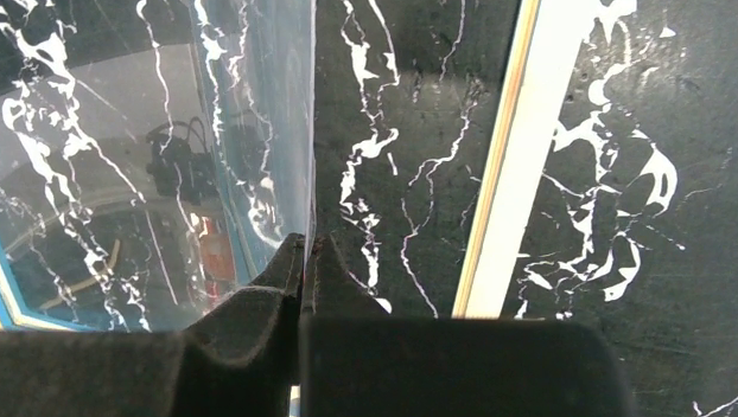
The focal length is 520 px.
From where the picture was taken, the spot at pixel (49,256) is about 32.6 centimetres away.
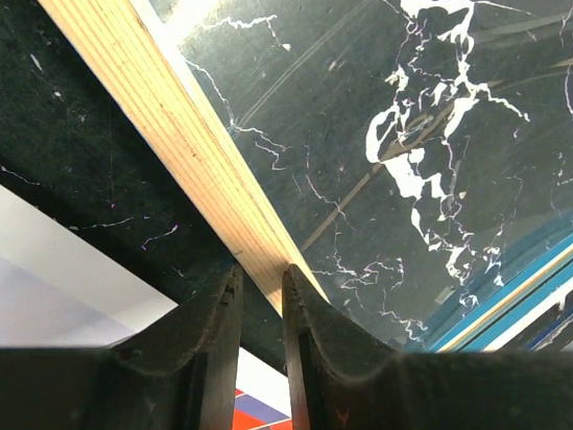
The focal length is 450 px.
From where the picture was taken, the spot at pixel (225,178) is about 12.5 centimetres away.
